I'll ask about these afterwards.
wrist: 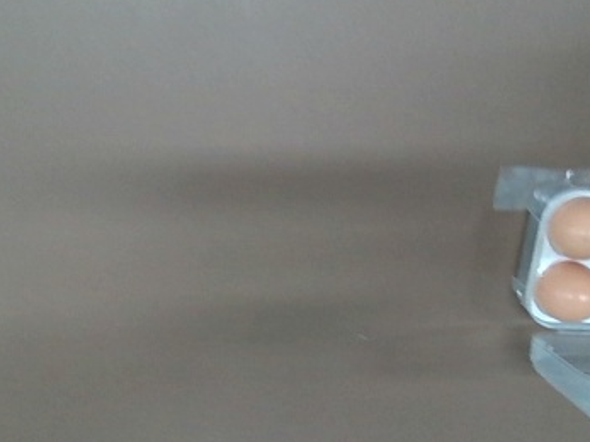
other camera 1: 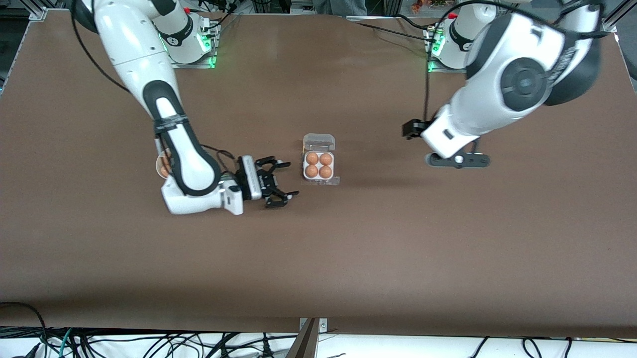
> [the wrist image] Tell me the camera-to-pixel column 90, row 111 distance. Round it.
~0.43 metres
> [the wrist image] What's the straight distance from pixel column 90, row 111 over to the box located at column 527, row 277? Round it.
~0.32 metres
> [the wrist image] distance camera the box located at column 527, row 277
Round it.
~0.47 metres
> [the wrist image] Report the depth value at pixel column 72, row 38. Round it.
~0.42 metres
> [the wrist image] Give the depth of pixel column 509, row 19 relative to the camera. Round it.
~0.44 metres
